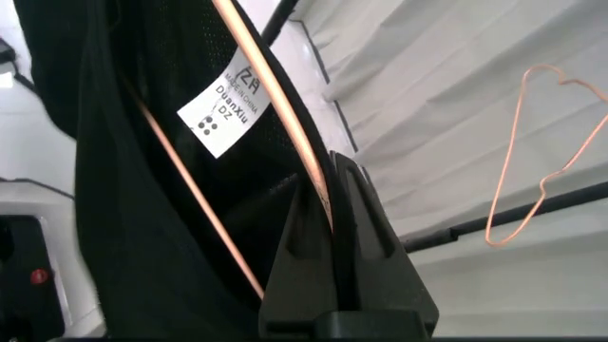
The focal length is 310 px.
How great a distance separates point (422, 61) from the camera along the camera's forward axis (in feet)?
4.124

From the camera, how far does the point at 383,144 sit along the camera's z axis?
4.786 ft

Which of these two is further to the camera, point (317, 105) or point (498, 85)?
point (317, 105)

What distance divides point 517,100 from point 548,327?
759mm

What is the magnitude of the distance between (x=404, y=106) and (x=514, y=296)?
2.762ft

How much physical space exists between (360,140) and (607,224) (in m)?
0.981

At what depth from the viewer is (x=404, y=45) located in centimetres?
131.0

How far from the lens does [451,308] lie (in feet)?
4.266

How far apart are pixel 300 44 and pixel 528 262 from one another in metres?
1.470

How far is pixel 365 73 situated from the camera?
149.1 cm

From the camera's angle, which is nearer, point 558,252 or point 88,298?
point 88,298

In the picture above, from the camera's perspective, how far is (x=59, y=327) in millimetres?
616

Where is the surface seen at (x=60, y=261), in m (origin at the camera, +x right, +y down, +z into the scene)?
(-0.516, 0.192, 0.653)

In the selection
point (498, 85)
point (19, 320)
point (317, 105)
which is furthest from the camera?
point (317, 105)

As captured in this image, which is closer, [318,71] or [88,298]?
[88,298]

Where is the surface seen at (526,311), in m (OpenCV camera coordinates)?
(0.786, 0.485, 1.059)

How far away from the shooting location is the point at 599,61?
0.817 m

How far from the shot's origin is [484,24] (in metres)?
1.044

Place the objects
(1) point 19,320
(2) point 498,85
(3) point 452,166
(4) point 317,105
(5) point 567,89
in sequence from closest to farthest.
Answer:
(1) point 19,320 → (5) point 567,89 → (2) point 498,85 → (3) point 452,166 → (4) point 317,105

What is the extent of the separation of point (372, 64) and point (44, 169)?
132.1 centimetres

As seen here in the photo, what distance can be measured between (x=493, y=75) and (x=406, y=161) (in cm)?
49.6

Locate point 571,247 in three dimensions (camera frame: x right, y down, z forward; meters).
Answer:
(0.820, 0.229, 0.922)

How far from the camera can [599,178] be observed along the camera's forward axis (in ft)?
2.738
